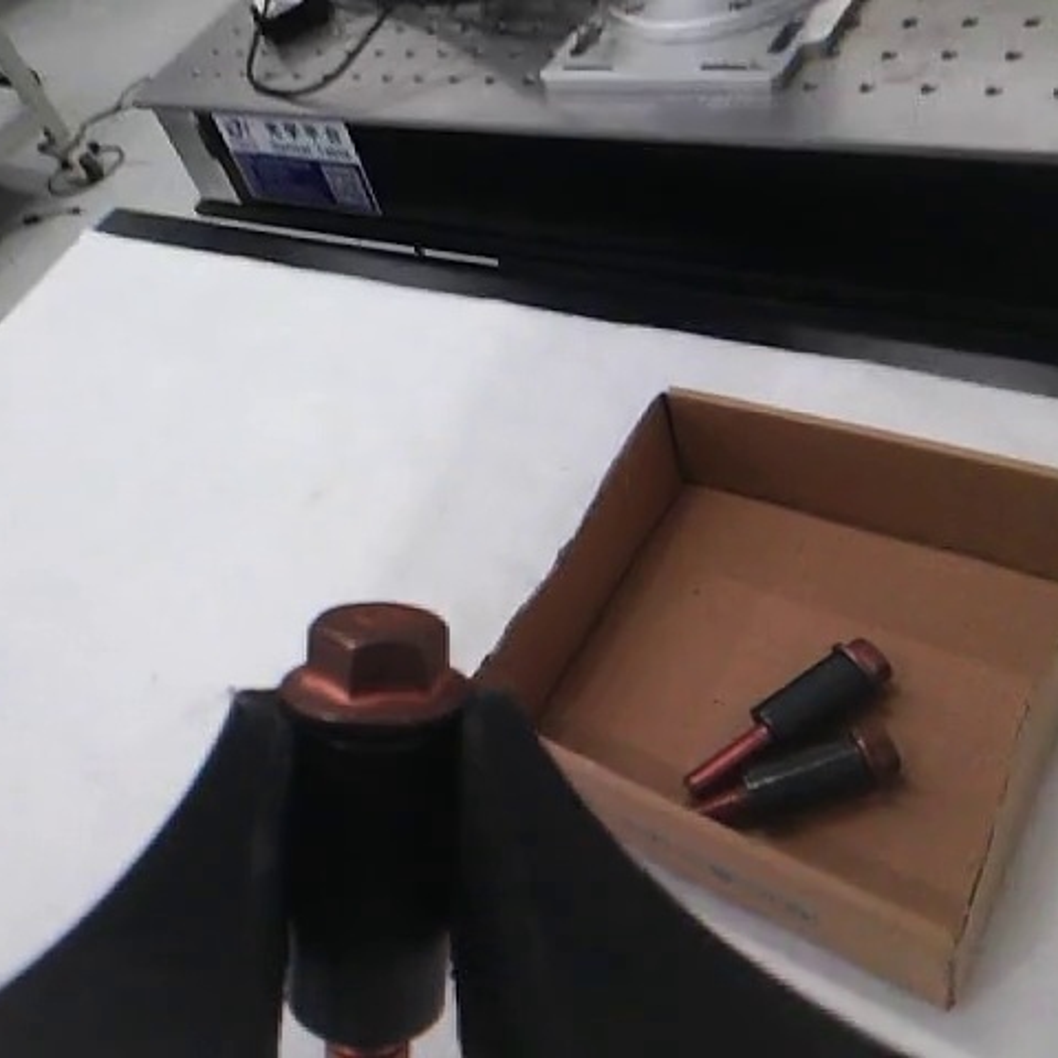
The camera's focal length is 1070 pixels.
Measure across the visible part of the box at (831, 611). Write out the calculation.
Actual size ≈ 15.7 cm
Opposite edges: (696, 879), (918, 441)
Size in the image = sqrt((918 - 696)^2 + (879 - 441)^2) = 491 px
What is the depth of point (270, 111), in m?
0.662
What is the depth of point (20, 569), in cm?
55.0
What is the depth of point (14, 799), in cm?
45.7
